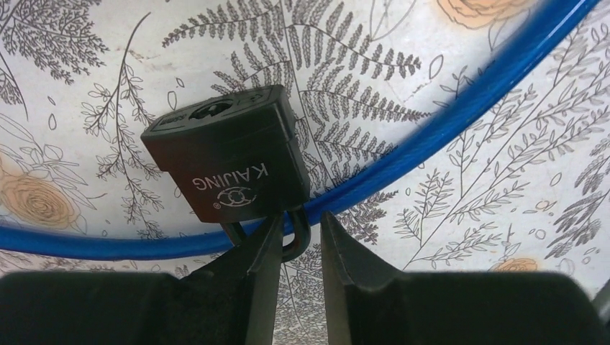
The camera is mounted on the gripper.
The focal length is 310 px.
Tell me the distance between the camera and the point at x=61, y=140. 0.144 m
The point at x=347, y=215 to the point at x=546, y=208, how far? 0.105 m
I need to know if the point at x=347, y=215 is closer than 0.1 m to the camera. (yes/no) no
